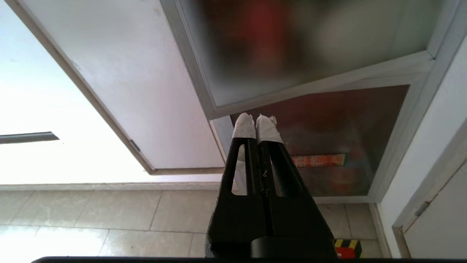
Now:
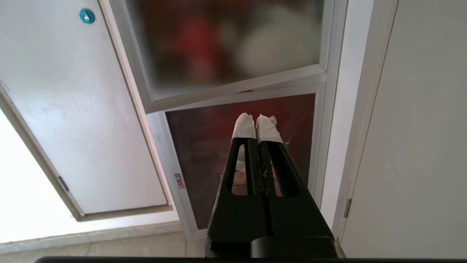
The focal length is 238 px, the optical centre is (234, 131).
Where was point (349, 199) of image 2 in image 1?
[428, 202]
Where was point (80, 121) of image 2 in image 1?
[143, 96]
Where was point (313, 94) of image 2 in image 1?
[406, 85]
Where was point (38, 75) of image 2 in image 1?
[102, 54]
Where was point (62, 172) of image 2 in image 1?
[133, 136]
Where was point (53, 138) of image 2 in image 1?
[122, 110]
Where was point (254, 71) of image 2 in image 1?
[332, 58]
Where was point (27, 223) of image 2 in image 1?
[112, 172]
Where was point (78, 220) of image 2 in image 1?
[150, 173]
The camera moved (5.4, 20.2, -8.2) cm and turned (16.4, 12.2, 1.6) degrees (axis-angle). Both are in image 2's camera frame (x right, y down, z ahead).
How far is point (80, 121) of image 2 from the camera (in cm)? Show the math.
Match in image 1: (143, 96)
Lens distortion: small
Corrected for the turn = (143, 96) rotated by (-16.4, -12.2, -1.6) degrees = (78, 168)
Disparity in y = 168 - 121 = 47 px
Pixels from centre = 168 - 131 = 37 px
Depth = (focal length * move down - pixels from centre * move ahead) / disparity = (238 * 20.2 - 37 * (-8.2)) / 47 = (4807.6 - (-303.4)) / 47 = 5111 / 47 = 108.7 cm
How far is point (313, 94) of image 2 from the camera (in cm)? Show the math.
Match in image 1: (406, 85)
Lens distortion: small
Corrected for the turn = (406, 85) rotated by (-16.4, -12.2, -1.6) degrees = (336, 152)
Disparity in y = 152 - 94 = 58 px
Pixels from centre = 152 - 131 = 21 px
Depth = (focal length * move down - pixels from centre * move ahead) / disparity = (238 * 20.2 - 21 * (-8.2)) / 58 = (4807.6 - (-172.2)) / 58 = 4979.8 / 58 = 85.9 cm
